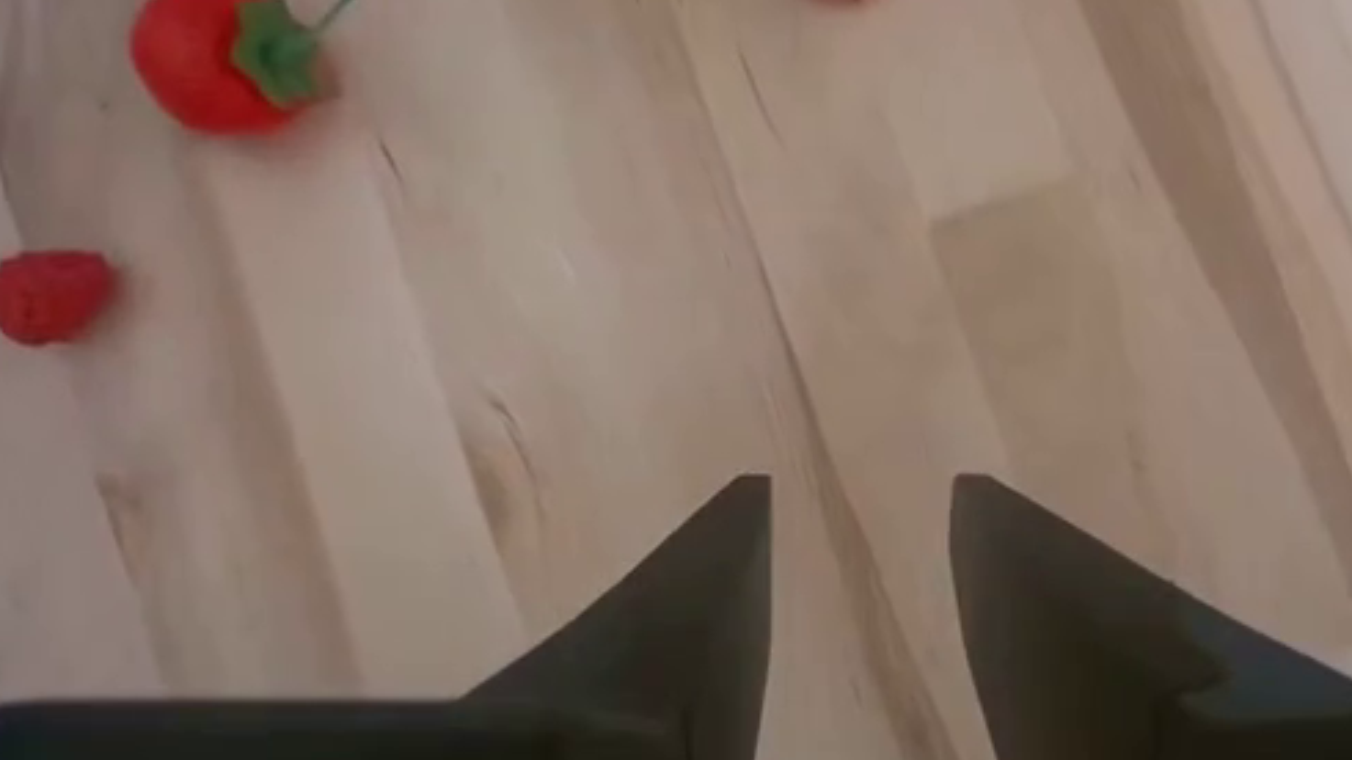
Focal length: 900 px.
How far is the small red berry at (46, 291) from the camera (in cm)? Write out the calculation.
Real size: about 2.3 cm
Edge pixels: (46, 251), (46, 345)
Apparent size = 345 - 251 = 94 px
Distance = focal length * real size / apparent size = 900 * 2.3 / 94 = 22.0 cm
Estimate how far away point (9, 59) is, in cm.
23.7
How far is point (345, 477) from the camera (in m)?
0.234
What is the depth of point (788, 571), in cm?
24.0
